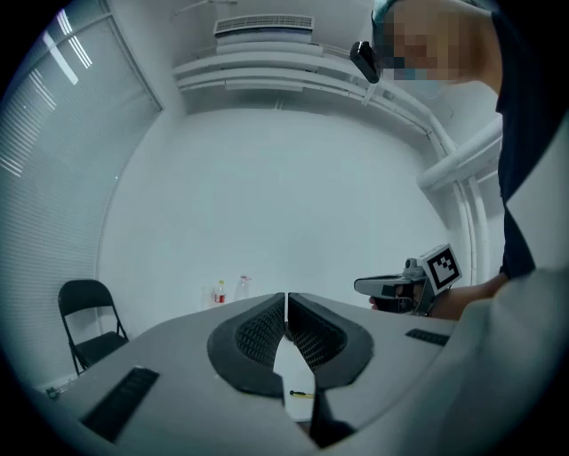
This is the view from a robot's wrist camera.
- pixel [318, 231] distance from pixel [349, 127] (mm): 1270
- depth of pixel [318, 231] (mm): 894
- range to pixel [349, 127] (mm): 1201
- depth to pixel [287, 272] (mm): 816
